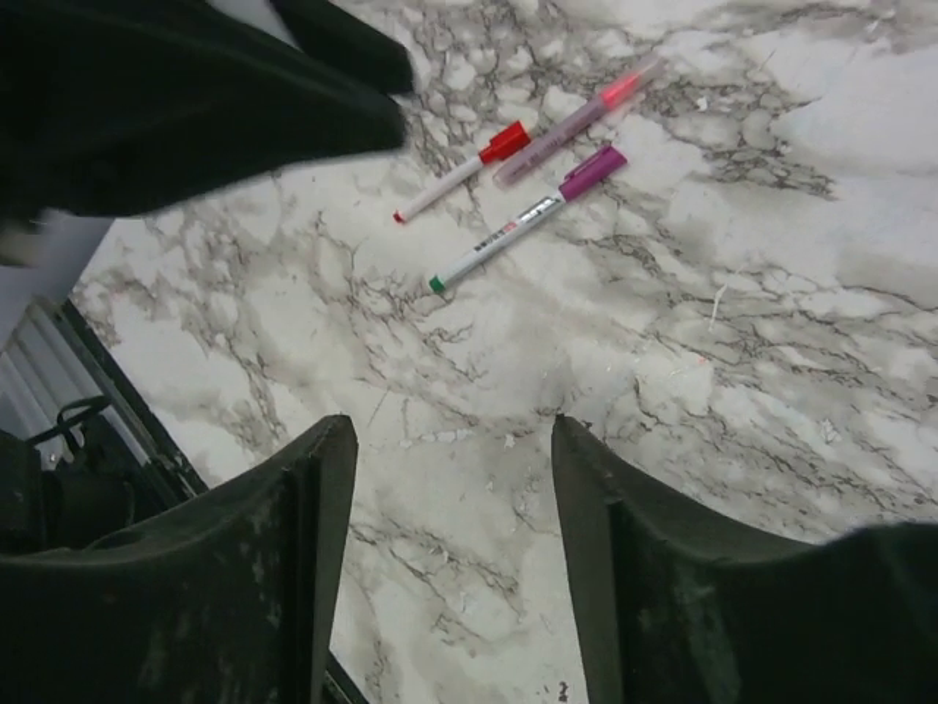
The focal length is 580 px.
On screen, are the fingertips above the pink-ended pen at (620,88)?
No.
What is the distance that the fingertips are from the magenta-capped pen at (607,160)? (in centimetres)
The gap is 24.2 centimetres.
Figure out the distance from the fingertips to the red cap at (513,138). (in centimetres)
approx 26.9 centimetres
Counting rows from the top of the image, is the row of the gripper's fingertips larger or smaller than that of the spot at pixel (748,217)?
The row number is larger for the gripper's fingertips.
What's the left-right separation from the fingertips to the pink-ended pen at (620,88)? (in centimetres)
9.5 centimetres right, approximately.
